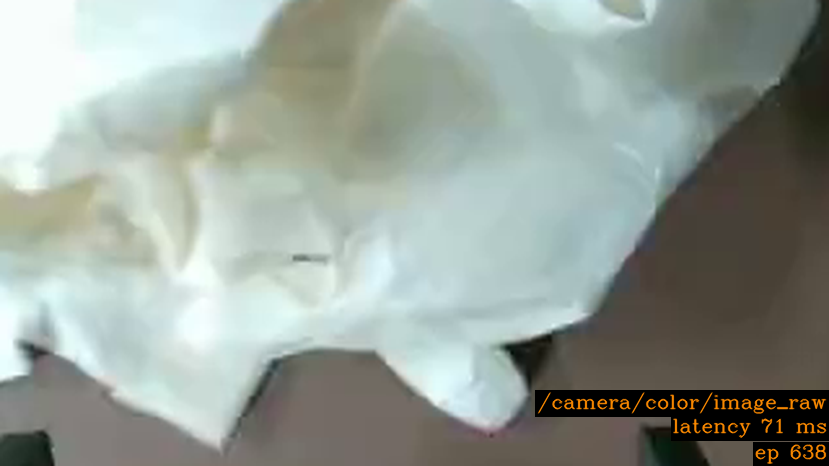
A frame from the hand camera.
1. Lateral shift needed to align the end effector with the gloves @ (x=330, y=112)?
left: 0.6 centimetres
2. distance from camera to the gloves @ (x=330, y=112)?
17.7 centimetres
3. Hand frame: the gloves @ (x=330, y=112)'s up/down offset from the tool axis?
up: 4.8 centimetres
